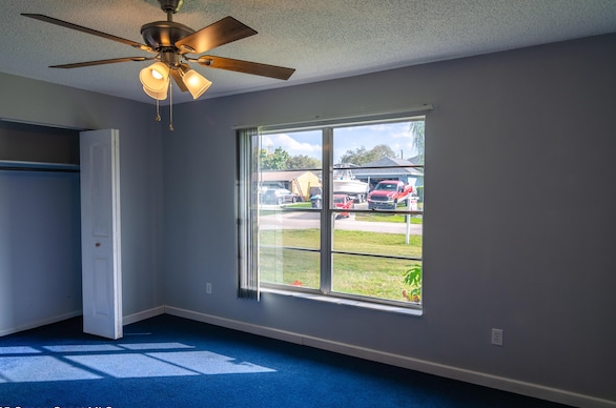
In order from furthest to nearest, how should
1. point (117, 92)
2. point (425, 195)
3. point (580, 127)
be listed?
point (117, 92) → point (425, 195) → point (580, 127)

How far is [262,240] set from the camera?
4.36 metres

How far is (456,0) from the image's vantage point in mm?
2243

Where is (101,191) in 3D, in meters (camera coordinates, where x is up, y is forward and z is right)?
(0.12, 4.17, -2.06)

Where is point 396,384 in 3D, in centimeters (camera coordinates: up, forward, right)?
(-138, 318, 68)

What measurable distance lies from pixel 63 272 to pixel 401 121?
400cm

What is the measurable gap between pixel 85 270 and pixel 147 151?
1484mm

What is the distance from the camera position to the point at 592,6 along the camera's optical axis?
7.55 ft

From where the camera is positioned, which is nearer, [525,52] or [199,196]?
[525,52]

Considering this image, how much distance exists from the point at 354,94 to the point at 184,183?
227 centimetres

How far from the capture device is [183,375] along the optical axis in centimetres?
331

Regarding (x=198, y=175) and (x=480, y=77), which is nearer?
(x=480, y=77)

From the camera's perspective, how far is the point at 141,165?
190 inches

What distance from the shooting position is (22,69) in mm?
3593

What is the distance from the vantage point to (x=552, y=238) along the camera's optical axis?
2897 mm

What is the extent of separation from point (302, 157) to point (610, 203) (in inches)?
98.2

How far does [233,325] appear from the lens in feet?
14.6

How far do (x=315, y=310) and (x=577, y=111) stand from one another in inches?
104

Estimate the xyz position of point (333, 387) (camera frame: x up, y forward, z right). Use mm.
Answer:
(-1385, 3133, 194)

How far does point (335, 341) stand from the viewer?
3.83 meters

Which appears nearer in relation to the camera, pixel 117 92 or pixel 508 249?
pixel 508 249

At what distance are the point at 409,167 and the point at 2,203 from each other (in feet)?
13.0

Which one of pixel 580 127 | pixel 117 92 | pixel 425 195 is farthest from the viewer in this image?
pixel 117 92
